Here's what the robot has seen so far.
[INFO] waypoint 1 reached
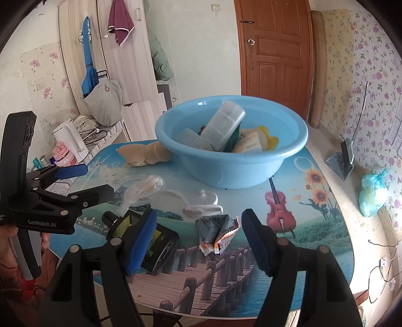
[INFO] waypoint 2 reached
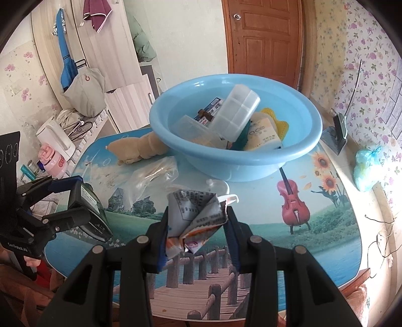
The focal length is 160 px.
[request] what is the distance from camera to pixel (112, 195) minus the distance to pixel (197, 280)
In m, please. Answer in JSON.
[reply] {"value_m": 0.092}
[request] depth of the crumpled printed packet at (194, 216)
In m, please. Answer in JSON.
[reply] {"value_m": 0.099}
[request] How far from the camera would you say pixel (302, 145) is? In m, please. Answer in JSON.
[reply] {"value_m": 0.124}
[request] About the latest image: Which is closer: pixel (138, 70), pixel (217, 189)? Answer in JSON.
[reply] {"value": "pixel (217, 189)"}
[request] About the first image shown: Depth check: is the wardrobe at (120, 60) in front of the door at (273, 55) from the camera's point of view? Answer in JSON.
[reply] {"value": true}
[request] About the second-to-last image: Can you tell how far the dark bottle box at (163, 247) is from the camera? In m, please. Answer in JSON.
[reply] {"value_m": 0.154}
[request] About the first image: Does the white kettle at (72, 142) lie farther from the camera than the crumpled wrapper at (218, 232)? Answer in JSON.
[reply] {"value": true}
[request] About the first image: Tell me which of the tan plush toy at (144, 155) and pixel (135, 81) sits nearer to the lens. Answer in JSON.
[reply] {"value": "tan plush toy at (144, 155)"}
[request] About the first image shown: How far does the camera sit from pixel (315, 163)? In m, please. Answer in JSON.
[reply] {"value_m": 0.261}
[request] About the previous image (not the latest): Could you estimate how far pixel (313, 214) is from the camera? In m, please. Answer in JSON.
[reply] {"value_m": 0.180}
